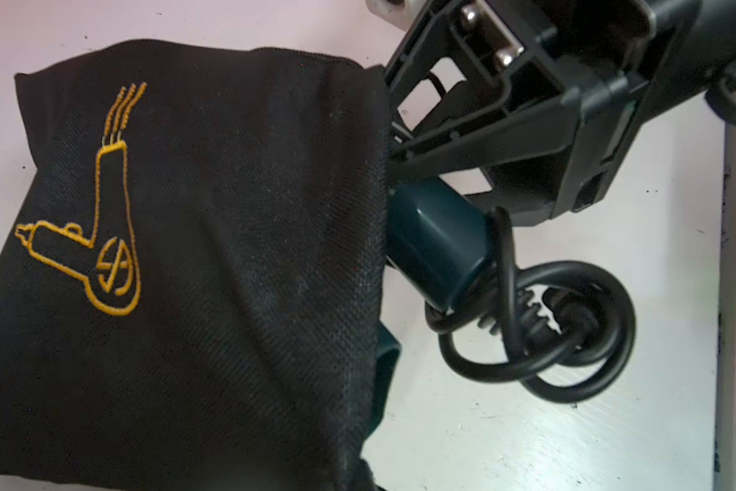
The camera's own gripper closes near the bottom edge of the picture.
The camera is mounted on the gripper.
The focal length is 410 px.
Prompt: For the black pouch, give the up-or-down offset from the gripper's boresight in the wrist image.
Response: 1.2 in up.

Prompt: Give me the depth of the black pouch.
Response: Roughly 4.8 in.

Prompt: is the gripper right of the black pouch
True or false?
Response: True.

